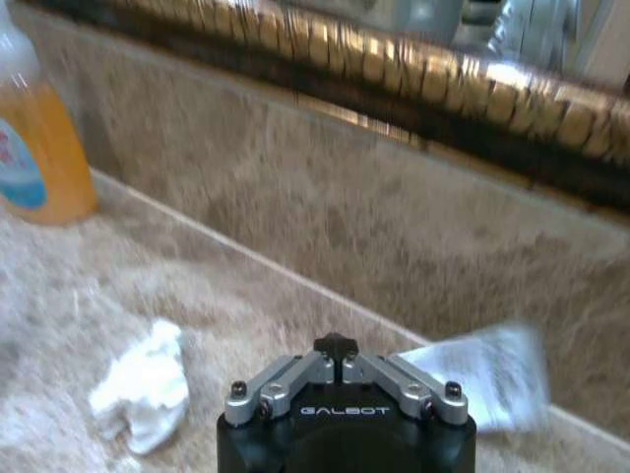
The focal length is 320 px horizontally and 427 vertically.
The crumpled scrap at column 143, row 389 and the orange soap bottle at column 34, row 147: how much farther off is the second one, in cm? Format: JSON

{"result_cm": 9.6}

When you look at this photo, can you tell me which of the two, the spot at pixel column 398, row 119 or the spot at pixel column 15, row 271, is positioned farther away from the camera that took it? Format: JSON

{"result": "spot at pixel column 15, row 271"}

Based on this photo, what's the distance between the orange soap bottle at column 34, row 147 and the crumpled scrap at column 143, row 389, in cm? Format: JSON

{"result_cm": 22.4}

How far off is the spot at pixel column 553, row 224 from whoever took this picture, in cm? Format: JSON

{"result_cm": 21.4}

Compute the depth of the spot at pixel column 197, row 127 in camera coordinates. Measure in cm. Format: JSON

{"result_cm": 30.2}

